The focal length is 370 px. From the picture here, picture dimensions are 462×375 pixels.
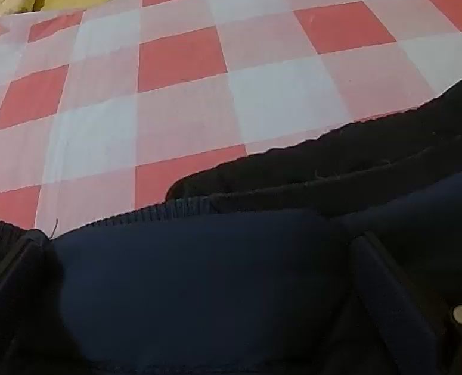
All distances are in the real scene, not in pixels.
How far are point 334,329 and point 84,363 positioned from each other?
0.080 metres

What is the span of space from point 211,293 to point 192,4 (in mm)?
237

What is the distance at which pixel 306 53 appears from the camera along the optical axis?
210 mm

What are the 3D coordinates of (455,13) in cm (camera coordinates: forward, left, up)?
(21.4, -17.2, 12.1)

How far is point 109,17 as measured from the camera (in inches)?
10.99

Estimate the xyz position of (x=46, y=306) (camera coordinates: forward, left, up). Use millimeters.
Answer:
(104, 58, -40)

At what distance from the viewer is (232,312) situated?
107mm

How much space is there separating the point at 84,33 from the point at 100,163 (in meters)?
0.151

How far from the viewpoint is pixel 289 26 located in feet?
0.749

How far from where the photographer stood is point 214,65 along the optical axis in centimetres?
21.7

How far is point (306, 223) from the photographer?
0.397ft

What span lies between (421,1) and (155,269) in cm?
26.1

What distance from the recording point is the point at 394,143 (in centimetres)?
15.6

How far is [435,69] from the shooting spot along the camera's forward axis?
186 mm

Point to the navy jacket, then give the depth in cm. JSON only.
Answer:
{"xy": [227, 310], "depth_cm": 10.7}

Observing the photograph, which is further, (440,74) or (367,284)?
(440,74)

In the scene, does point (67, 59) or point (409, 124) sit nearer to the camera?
point (409, 124)

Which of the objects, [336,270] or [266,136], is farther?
[266,136]
